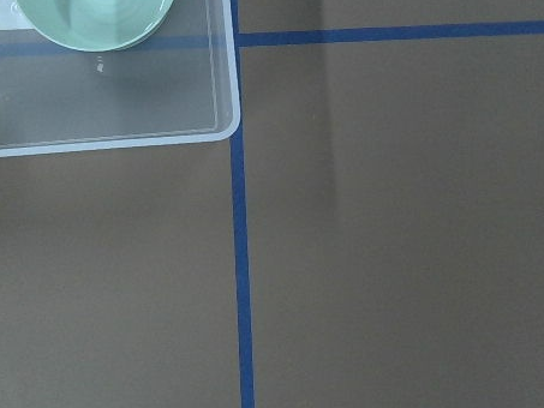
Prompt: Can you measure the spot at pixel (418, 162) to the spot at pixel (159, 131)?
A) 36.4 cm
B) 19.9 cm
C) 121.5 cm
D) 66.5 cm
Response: B

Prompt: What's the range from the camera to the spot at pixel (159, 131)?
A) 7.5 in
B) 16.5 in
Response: B

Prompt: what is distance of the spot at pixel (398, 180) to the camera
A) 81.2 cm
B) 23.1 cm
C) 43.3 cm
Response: C

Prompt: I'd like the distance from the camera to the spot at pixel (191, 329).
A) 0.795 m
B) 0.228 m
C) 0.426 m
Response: C

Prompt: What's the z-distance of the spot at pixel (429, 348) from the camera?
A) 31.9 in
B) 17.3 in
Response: B

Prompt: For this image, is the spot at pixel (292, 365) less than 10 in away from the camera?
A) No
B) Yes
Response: A

